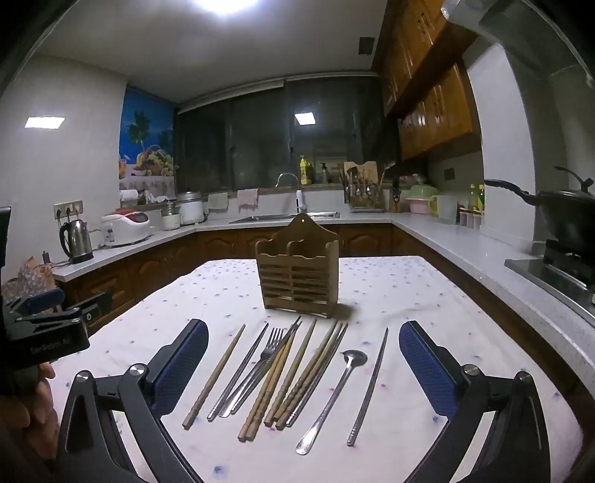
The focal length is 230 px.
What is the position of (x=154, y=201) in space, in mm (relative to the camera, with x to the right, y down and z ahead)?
(-1369, -490, 1753)

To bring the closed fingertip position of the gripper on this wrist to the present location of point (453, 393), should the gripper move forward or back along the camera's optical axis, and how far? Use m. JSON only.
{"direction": "back", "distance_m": 0.075}

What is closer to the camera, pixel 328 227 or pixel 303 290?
pixel 303 290

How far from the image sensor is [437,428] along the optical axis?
15.2 cm

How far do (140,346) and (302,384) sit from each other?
29.3 centimetres

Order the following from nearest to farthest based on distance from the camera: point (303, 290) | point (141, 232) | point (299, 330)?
point (299, 330) → point (303, 290) → point (141, 232)

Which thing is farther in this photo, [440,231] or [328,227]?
[328,227]

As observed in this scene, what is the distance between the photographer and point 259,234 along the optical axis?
61.06 inches

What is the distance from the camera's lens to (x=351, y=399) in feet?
0.721

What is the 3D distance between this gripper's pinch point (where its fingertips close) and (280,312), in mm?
321

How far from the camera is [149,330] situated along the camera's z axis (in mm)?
357

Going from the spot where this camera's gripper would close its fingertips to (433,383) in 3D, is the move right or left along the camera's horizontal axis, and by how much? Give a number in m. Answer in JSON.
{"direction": "right", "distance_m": 0.050}

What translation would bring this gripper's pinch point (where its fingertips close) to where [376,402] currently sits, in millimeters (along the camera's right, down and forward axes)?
(82, 129, 80)

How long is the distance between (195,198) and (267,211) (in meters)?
0.684

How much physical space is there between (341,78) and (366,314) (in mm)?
2350

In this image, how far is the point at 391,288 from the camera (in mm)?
500

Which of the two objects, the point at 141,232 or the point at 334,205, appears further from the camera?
the point at 334,205

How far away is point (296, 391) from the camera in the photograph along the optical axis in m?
0.236

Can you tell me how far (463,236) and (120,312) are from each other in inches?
65.16

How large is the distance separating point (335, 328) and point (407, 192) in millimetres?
1704

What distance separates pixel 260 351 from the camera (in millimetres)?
320

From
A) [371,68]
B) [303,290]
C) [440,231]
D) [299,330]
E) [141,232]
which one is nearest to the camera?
[299,330]

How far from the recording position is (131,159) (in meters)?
1.518

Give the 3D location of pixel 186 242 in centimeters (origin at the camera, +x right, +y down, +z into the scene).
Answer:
(-84.3, -8.9, 152.1)

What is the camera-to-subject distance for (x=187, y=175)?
226.5 centimetres

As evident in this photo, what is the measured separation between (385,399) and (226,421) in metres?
0.178

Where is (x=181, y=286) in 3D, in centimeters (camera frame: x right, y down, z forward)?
(-34.0, 8.9, 57.8)
